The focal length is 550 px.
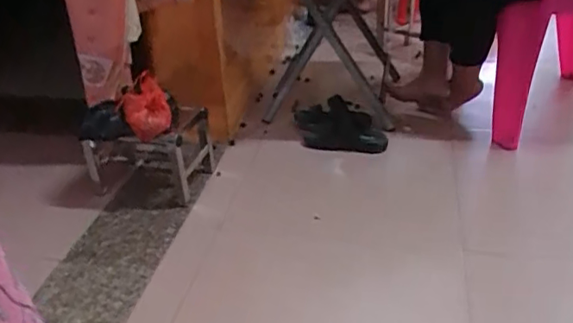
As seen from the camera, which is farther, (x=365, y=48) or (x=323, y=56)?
(x=365, y=48)

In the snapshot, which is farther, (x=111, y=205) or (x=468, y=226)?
(x=111, y=205)

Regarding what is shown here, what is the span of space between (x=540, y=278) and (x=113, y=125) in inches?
44.96

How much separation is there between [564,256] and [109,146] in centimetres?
134.3

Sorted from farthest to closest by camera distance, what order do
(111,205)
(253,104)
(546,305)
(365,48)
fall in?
(365,48), (253,104), (111,205), (546,305)

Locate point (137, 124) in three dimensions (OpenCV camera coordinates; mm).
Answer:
(-397, -98, 1465)

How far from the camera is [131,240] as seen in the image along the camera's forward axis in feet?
4.70

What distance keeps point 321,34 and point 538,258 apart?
1.16 metres

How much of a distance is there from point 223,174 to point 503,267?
0.82m

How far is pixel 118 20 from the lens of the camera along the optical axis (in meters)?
1.58

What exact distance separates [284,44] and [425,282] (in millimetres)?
1750

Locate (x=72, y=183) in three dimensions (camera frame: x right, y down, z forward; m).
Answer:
(-0.675, 0.069, 1.730)

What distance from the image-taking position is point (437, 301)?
140.4 cm

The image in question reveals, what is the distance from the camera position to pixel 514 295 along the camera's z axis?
4.220 feet

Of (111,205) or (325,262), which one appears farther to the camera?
(111,205)

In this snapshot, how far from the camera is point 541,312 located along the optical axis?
4.114 ft

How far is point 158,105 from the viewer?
1474 mm

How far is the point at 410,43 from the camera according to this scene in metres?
2.40

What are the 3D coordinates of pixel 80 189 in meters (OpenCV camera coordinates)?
(-0.637, 0.087, 1.701)

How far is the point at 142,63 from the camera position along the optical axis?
1658mm

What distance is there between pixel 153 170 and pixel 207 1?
53.1 cm

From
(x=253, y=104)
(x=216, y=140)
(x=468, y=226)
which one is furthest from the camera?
(x=253, y=104)

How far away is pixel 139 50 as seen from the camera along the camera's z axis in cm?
165.3
